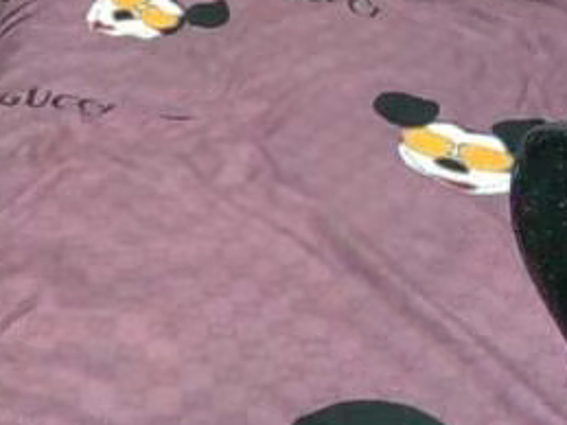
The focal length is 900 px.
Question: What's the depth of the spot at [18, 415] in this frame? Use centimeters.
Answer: 48.8 centimeters

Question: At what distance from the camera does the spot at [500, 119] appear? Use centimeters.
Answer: 75.8 centimeters

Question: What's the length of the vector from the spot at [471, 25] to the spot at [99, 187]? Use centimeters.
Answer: 42.7 centimeters

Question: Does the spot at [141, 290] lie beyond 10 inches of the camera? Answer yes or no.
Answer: yes

